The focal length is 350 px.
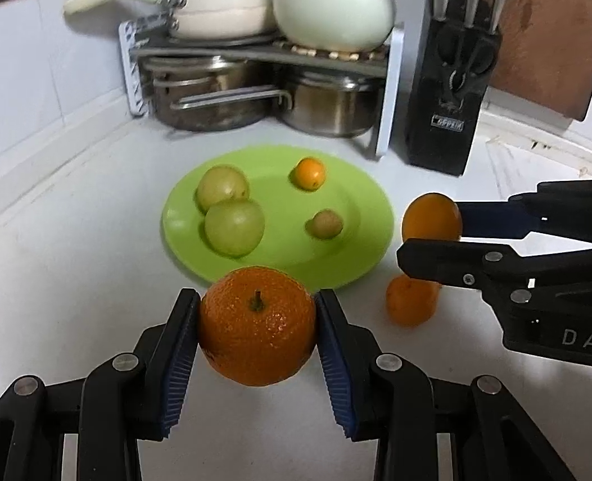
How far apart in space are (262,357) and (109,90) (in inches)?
20.65

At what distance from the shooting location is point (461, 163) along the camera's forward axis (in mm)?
410

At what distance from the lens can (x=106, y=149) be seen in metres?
0.43

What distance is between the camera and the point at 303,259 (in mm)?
297

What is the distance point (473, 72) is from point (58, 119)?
539mm

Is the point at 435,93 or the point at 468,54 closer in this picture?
the point at 468,54

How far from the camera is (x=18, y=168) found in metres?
0.32

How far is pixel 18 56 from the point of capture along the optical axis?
0.27 meters

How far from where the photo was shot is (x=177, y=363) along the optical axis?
83 mm

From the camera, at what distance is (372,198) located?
34.9 centimetres

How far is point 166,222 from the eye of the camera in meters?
0.30

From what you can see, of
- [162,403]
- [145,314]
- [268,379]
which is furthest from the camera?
[145,314]

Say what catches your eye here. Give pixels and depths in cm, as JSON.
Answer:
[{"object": "white tabletop", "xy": [8, 289], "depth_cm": 24.1}, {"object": "green plate", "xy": [351, 261], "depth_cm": 28.6}]

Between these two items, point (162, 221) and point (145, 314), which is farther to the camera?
point (162, 221)

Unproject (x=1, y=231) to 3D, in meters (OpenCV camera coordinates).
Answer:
(-0.338, -0.001, 0.293)

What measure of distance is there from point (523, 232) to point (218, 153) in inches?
14.74

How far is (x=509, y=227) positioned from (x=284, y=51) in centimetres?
34.4

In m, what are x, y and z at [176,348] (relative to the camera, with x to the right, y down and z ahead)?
(-0.031, 0.029, 0.085)
